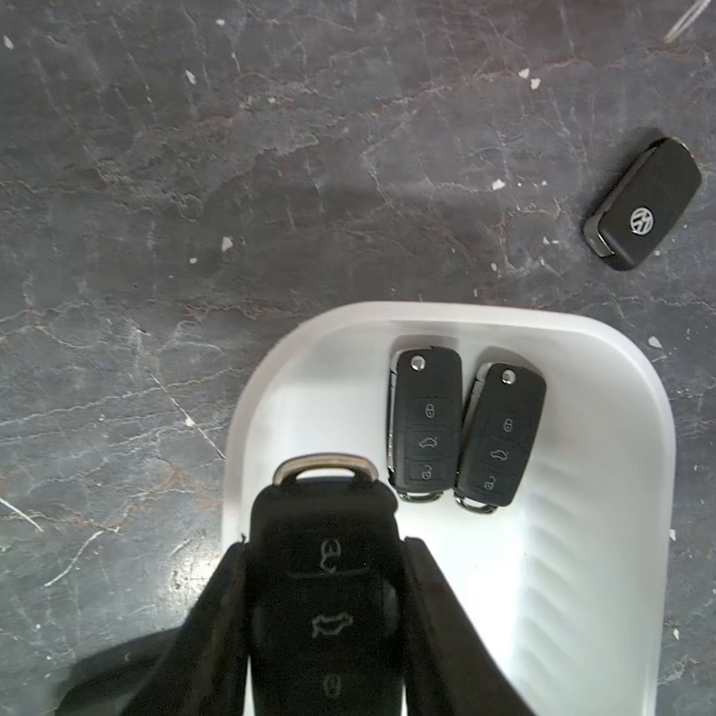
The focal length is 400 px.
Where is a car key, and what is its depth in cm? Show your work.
Location: (508, 394)
Opposite edges: (464, 431), (532, 447)
Span in the image = sqrt((532 - 464)^2 + (447 - 431)^2) = 70 px
Real span: about 3.4 cm
Depth = focal length * real span / span in the image = 400 * 3.4 / 70 = 19.4 cm
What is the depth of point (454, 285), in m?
0.200
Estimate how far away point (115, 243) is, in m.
0.174
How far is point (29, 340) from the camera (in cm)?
17.1
